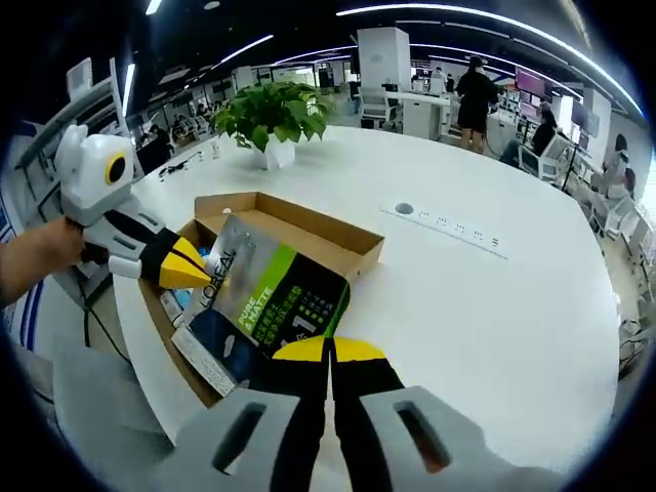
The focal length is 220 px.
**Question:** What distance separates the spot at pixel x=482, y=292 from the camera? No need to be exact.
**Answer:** 27 centimeters

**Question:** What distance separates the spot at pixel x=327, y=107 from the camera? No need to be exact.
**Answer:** 62 centimeters

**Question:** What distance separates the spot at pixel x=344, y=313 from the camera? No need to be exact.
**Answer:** 28 centimeters

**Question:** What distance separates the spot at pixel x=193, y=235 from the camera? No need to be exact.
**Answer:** 34 centimeters

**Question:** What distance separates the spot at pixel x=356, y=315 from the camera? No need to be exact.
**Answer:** 28 centimeters

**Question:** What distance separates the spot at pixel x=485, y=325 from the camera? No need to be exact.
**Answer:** 23 centimeters

